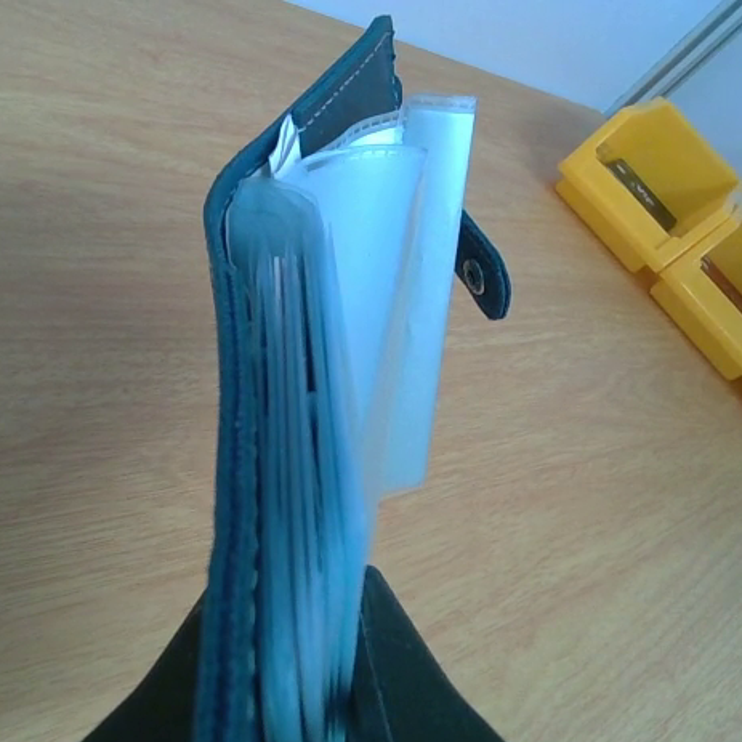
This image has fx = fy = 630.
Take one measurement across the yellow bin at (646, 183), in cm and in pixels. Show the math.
Actual size ~ 12.0 cm
Opposite edges: (597, 129), (698, 239)
Size in pixels = sqrt((698 - 597)**2 + (239 - 129)**2) = 149 px
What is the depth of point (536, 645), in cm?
27.5
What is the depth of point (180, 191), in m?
0.310
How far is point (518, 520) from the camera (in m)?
0.311
